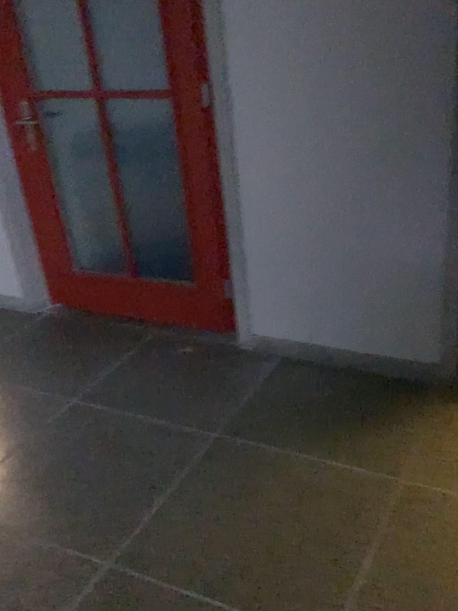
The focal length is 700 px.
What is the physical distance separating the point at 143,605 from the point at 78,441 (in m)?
0.86

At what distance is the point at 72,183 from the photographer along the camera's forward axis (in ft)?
13.3

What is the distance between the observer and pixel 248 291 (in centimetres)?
308

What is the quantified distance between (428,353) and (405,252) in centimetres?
45

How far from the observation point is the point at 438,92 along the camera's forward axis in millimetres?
2345

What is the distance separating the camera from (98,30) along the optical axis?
3305 mm

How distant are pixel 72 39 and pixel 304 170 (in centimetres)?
176

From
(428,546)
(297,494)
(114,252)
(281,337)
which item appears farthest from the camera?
(114,252)

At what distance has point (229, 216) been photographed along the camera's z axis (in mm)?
2943

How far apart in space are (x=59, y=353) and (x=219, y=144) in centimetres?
128

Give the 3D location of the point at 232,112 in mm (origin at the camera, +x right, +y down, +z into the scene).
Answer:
(13, -757, 2742)

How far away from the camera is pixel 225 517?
88.7 inches

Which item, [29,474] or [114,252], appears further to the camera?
[114,252]

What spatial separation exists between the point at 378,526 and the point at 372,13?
1673 millimetres

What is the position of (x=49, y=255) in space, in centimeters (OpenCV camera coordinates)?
(-93, -26, 365)

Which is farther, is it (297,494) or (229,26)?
(229,26)

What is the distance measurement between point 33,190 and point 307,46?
1.66 meters

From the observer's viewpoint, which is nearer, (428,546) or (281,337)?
(428,546)

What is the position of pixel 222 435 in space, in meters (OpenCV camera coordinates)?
(-0.02, 0.49, 2.64)

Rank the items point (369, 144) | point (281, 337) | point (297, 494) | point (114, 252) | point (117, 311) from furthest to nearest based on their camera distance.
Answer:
point (114, 252) > point (117, 311) > point (281, 337) > point (369, 144) > point (297, 494)

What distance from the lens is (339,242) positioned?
2.77 meters

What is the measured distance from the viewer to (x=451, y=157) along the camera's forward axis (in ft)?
8.00

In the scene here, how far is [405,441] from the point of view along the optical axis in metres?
2.50
